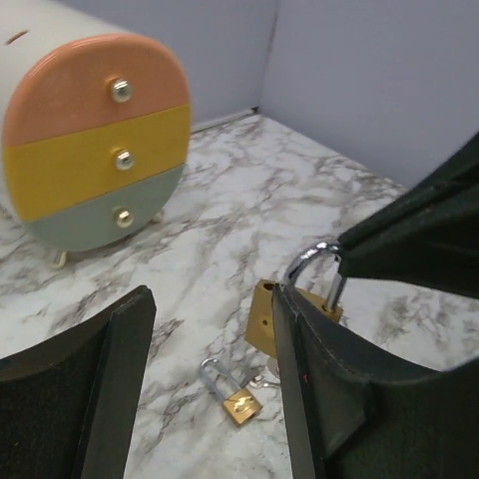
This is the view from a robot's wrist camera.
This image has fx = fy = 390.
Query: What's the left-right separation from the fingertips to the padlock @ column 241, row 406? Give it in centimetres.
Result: 1.8cm to the right
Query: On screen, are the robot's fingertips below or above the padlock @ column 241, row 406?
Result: above
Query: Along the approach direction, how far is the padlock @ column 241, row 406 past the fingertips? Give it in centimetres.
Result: 3.6cm
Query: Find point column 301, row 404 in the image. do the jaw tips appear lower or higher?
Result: higher
